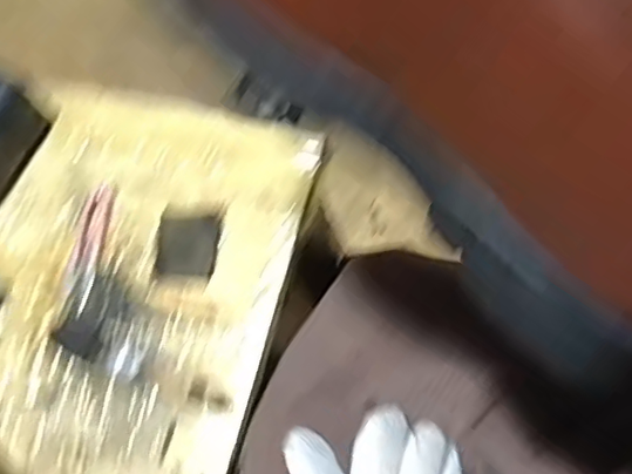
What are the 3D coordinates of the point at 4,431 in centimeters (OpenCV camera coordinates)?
(-22.2, 13.9, 51.2)

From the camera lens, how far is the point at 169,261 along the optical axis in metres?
0.539

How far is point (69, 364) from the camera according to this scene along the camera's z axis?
0.523 m

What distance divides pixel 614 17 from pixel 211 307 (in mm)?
413

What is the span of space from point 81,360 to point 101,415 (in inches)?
1.74

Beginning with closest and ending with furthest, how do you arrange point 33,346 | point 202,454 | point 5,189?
point 202,454, point 33,346, point 5,189

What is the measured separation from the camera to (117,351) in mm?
509

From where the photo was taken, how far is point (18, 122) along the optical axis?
0.591 metres

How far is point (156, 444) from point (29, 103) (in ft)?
1.016

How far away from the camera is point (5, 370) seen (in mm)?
536

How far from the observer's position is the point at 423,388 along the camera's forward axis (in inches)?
18.94

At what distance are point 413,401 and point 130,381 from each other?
0.659 feet

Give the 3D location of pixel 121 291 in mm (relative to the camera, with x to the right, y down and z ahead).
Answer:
(-149, 42, 544)

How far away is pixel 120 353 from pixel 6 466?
0.109 metres

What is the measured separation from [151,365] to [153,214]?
124mm

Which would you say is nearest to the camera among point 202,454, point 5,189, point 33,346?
point 202,454

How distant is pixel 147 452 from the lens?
49.5cm

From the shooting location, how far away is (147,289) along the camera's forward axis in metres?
0.536

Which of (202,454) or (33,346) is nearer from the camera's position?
(202,454)

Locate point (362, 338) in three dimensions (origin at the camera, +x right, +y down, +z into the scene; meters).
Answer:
(0.035, 0.076, 0.508)

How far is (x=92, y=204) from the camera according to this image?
22.52 inches

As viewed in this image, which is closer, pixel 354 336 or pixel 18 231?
pixel 354 336

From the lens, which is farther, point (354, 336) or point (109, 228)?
point (109, 228)
